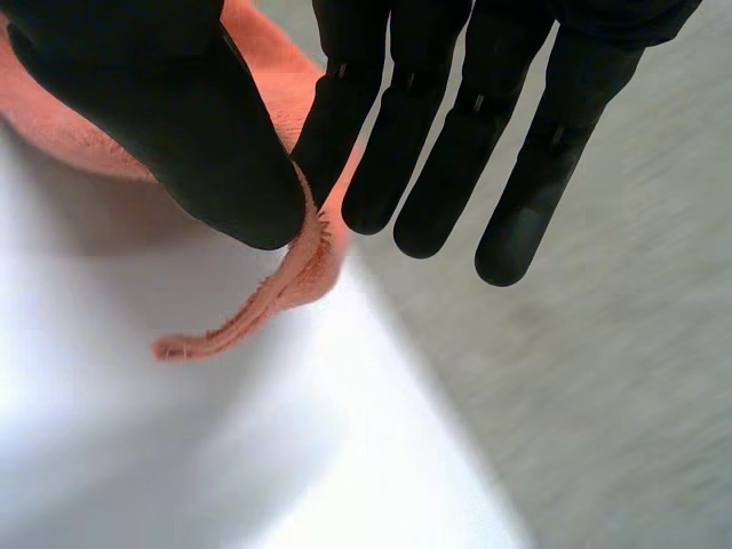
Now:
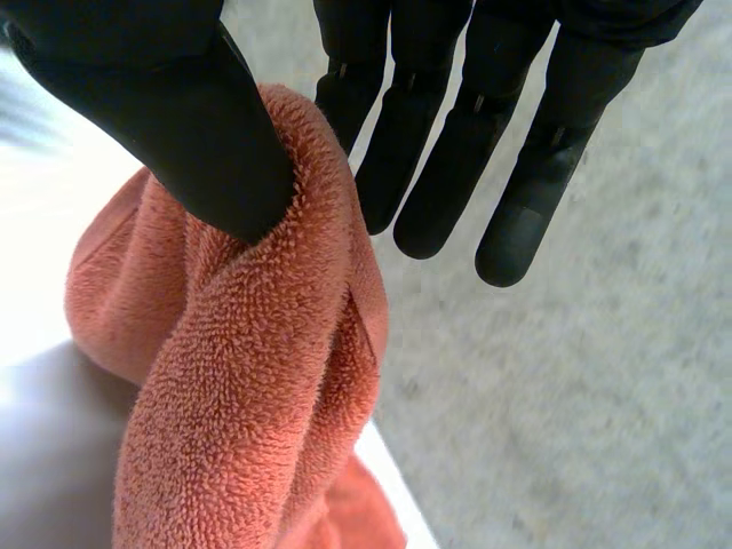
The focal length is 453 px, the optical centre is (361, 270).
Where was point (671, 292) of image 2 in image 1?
[651, 102]
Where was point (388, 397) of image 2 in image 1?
[379, 243]
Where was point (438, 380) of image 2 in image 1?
hidden
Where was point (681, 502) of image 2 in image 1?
[656, 302]
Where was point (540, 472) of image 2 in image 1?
[524, 294]
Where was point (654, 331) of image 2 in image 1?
[634, 143]
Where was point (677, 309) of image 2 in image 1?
[656, 118]
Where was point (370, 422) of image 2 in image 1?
[363, 268]
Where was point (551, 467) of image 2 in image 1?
[535, 287]
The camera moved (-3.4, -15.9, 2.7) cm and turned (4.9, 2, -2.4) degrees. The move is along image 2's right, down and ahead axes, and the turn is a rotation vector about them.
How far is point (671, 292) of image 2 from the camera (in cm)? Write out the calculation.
Same point in image 1: (651, 102)
Lens distortion: small
With the camera's turn undone = (651, 102) rotated by (-4.9, -2, 2.4) degrees = (628, 159)
Disparity in y = 159 - 292 = -133 px
Pixels from centre = 159 - 270 = -111 px
Depth = (focal length * move down - pixels from centre * move ahead) / disparity = (453 * (-15.9) - (-111) * 2.7) / (-133) = (-7202.7 - (-299.7)) / (-133) = -6903 / (-133) = 51.9 cm
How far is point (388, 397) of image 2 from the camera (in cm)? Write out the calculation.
Same point in image 1: (379, 243)
Lens distortion: small
With the camera's turn undone = (379, 243) rotated by (-4.9, -2, 2.4) degrees = (363, 282)
Disparity in y = 282 - 397 = -115 px
Pixels from centre = 282 - 270 = 12 px
Depth = (focal length * move down - pixels from centre * move ahead) / disparity = (453 * (-15.9) - 12 * 2.7) / (-115) = (-7202.7 - 32.4) / (-115) = -7235.1 / (-115) = 62.9 cm
